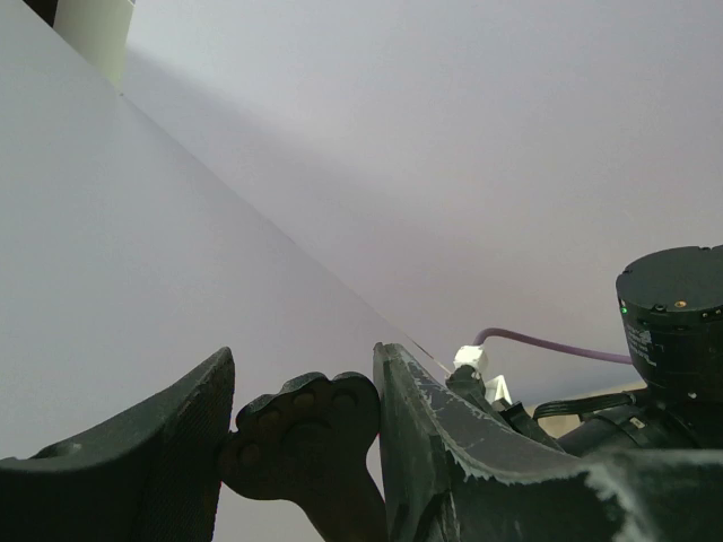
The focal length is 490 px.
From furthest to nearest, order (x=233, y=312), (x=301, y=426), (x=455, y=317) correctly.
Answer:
(x=455, y=317)
(x=233, y=312)
(x=301, y=426)

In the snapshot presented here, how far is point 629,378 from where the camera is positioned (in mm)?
788

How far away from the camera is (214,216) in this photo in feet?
2.733

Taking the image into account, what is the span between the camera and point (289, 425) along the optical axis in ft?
0.403

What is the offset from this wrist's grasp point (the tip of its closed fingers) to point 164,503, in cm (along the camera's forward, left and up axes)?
(-7.1, 1.7, -1.1)

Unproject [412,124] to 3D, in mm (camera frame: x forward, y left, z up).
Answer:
(655, -68, 195)

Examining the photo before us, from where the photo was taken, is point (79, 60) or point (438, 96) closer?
point (438, 96)

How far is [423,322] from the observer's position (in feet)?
2.973

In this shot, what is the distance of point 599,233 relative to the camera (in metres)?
0.655

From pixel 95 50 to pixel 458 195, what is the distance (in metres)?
0.778

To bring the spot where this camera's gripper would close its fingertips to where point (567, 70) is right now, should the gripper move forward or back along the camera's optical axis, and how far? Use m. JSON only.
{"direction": "forward", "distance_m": 0.388}

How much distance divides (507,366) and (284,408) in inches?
32.46

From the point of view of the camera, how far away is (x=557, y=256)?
2.309 feet

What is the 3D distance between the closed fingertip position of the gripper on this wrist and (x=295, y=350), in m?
0.681

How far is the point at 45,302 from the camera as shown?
24.69 inches

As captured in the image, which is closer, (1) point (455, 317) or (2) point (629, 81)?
(2) point (629, 81)

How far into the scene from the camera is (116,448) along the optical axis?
73mm

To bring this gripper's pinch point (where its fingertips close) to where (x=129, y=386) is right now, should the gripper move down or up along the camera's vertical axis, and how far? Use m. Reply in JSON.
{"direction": "down", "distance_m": 0.132}

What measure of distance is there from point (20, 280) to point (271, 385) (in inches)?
15.03

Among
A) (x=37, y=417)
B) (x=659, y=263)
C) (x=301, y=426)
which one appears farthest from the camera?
(x=37, y=417)

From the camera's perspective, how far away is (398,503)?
10.8 centimetres

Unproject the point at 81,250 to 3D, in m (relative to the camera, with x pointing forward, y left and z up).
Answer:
(0.682, 0.406, 0.030)

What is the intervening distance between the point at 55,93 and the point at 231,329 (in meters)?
0.481

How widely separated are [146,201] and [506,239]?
568mm

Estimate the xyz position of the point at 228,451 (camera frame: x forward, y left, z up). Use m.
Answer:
(0.117, 0.033, -0.044)

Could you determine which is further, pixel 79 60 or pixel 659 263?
pixel 79 60

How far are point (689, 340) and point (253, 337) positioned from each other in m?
0.655
